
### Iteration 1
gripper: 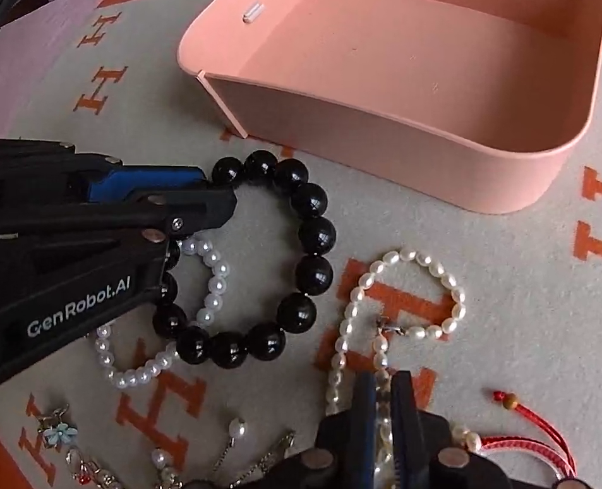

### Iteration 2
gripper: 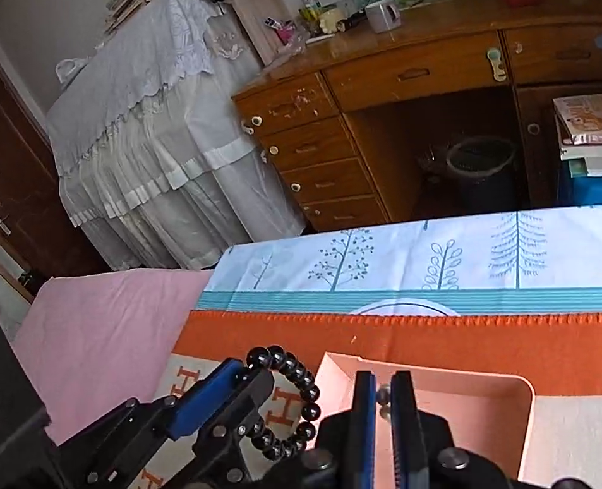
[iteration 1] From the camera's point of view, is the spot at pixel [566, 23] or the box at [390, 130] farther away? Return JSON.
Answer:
{"answer": "spot at pixel [566, 23]"}
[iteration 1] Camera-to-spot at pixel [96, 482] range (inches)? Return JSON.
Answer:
{"answer_in": 7.0}
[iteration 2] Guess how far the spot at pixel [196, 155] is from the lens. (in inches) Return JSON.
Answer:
{"answer_in": 52.8}
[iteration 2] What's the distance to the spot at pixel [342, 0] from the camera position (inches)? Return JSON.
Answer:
{"answer_in": 51.0}
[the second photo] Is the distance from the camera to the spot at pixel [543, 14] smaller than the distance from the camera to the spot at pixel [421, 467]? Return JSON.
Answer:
{"answer": false}
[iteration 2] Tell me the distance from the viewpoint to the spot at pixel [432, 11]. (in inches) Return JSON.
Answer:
{"answer_in": 40.0}
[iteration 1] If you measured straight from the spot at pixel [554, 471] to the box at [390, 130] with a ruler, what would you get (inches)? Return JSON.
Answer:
{"answer_in": 6.0}
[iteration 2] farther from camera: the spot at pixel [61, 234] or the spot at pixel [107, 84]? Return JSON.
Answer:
{"answer": "spot at pixel [61, 234]"}
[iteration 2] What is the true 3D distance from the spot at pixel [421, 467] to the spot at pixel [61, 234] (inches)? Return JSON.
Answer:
{"answer_in": 134.1}
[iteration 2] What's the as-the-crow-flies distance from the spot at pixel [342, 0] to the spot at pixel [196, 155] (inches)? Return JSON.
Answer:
{"answer_in": 31.9}
